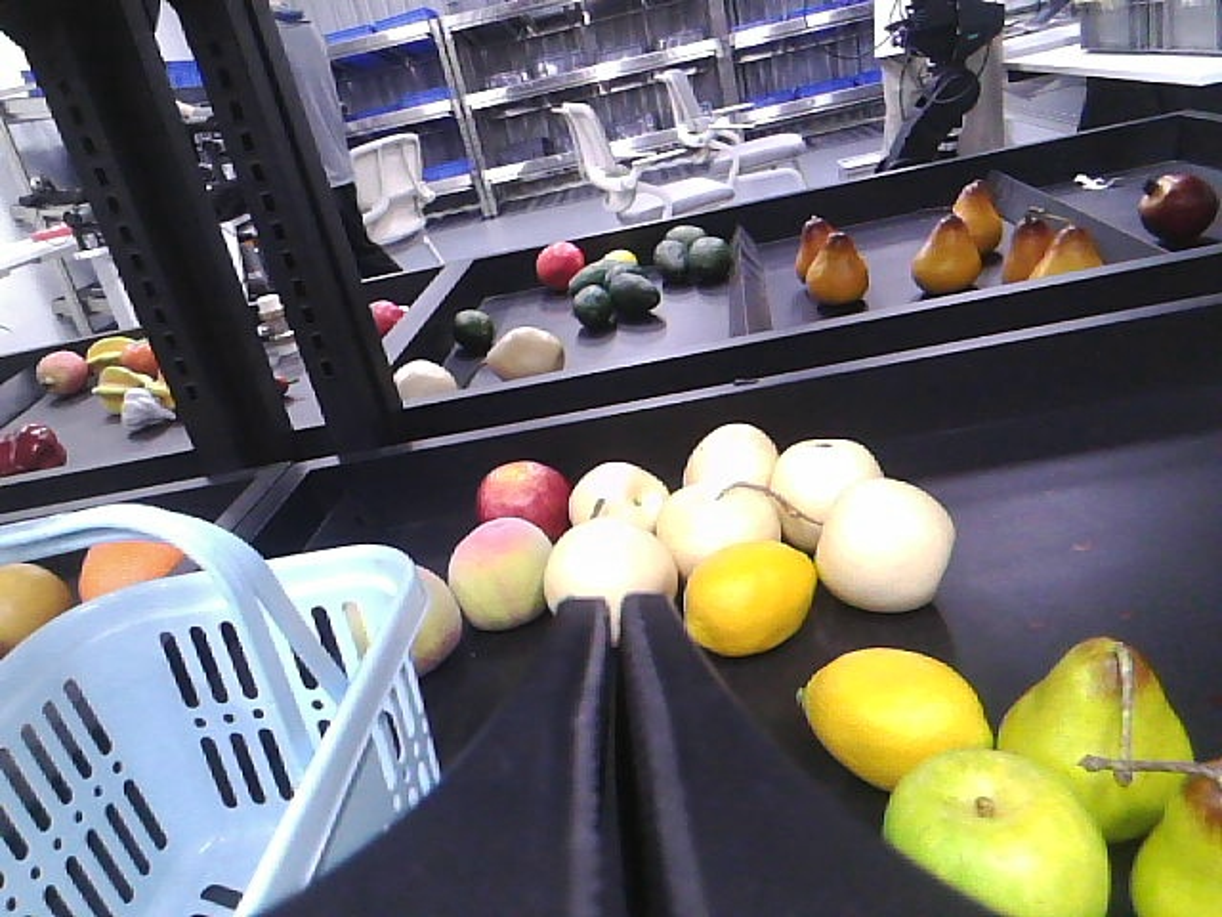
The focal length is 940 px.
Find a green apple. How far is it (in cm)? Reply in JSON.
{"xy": [978, 816], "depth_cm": 35.0}
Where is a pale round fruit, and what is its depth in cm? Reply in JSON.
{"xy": [888, 535], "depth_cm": 55.4}
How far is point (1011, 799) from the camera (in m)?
0.353
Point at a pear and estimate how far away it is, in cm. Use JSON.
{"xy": [948, 266], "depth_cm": 109.8}
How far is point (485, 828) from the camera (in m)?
0.069
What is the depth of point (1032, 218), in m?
1.005
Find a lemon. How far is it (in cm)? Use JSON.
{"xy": [884, 707], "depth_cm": 43.6}
